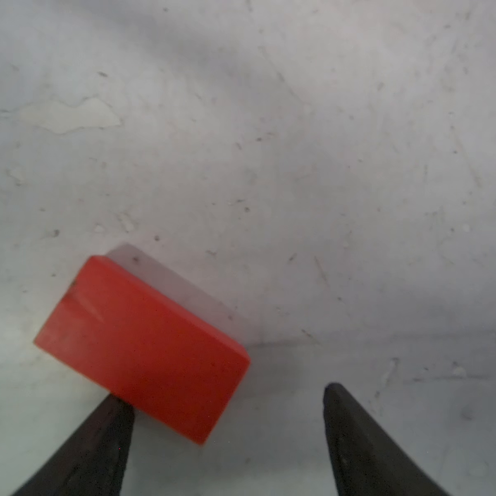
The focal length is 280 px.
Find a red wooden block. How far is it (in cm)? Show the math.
Position in the image: (116, 331)
Opposite edges: (64, 296), (227, 402)
Size in pixels = sqrt((227 - 64)^2 + (402 - 296)^2) = 194 px
Physical size: about 5.9 cm
Depth = focal length * physical size / size in pixels = 280 * 5.9 / 194 = 8.5 cm
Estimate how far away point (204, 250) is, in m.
0.103
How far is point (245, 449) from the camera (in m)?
0.104
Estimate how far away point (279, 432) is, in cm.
10.5
